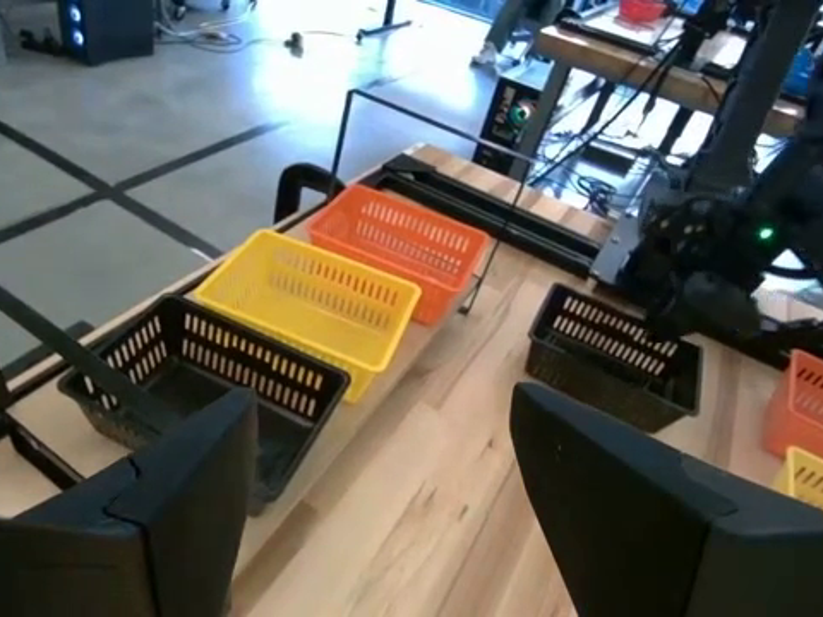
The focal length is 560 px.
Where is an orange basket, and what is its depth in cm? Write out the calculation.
Position in the image: (374, 228)
Opposite edges: (340, 194), (463, 287)
Apparent span = sqrt((463 - 340)^2 + (287 - 194)^2) = 154 px
Physical span ≈ 15.4 cm
Distance from the camera = focal length * physical span / apparent span = 560 * 15.4 / 154 = 56.0 cm
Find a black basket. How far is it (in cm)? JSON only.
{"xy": [611, 377], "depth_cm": 50.6}
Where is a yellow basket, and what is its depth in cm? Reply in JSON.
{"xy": [314, 299], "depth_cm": 49.9}
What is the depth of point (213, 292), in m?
0.435
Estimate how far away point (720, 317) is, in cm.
42.8
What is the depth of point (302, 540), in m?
0.395
